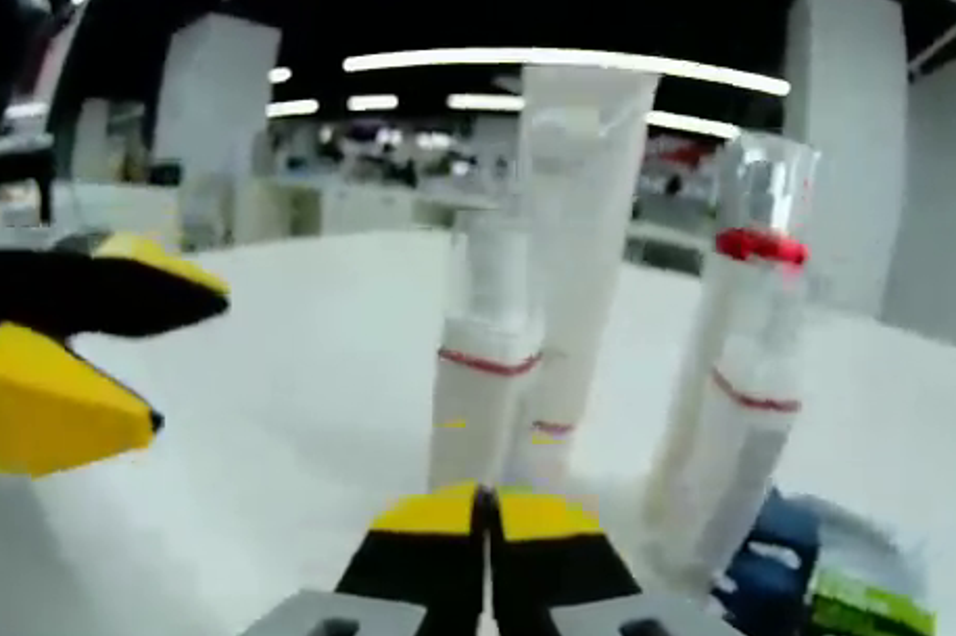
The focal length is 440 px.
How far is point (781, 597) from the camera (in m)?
0.117
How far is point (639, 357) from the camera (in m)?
0.390
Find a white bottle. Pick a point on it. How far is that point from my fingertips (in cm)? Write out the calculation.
Where the fingertips would meet: at (528, 474), depth ≈ 12.8 cm
White bottle: at (487, 365), depth ≈ 12.8 cm
Ahead = object depth - fingertip depth = 12.8 - 12.8 = 0.0 cm
Right of the fingertips ≈ -1.2 cm
Down from the fingertips ≈ -3.4 cm
Distance = √(ahead² + right² + down²) = √(0.0² + (-1.2)² + (-3.4)²) = 3.6 cm
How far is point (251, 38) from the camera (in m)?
3.489
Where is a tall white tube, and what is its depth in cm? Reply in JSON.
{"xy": [585, 115], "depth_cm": 16.7}
